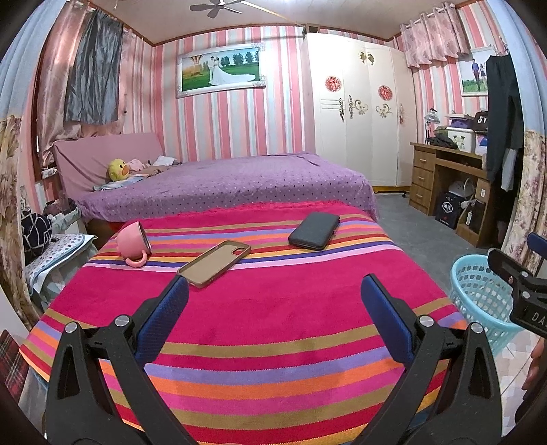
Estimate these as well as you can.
farther object (point column 425, row 91 | point column 112, row 290): point column 425, row 91
deeper object, point column 379, row 314 vs point column 350, row 156: point column 350, row 156
distance between point column 350, row 156 and point column 211, row 153 (metres): 1.95
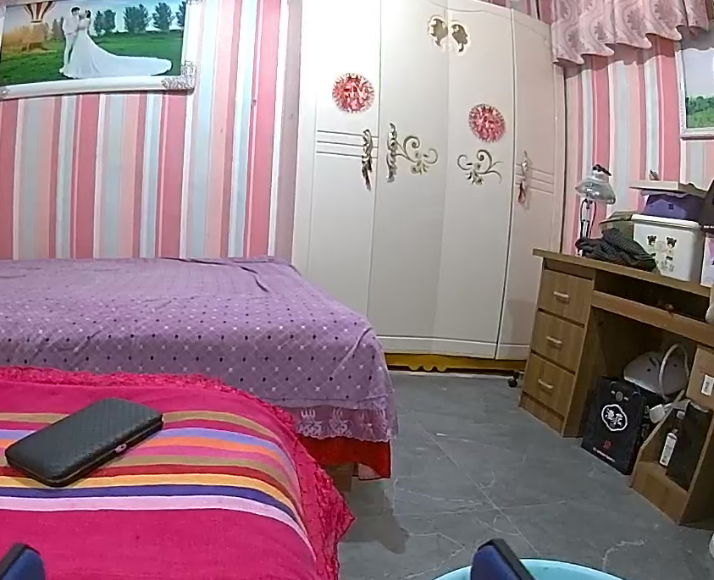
farther object (point column 243, row 262 | point column 656, row 223): point column 243, row 262
deeper object, point column 132, row 168 vs point column 643, row 292: point column 132, row 168
distance between point column 243, row 262 and point column 661, row 517 (metres): 2.20
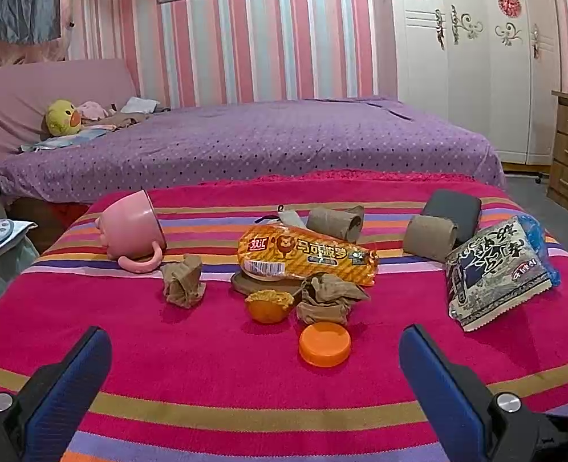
farther object (point column 408, row 134 | point column 116, row 219): point column 408, row 134
deeper object, point column 215, row 144 vs point column 214, row 441: point column 215, row 144
distance between point column 408, row 134 and point column 215, row 144 (metres): 0.67
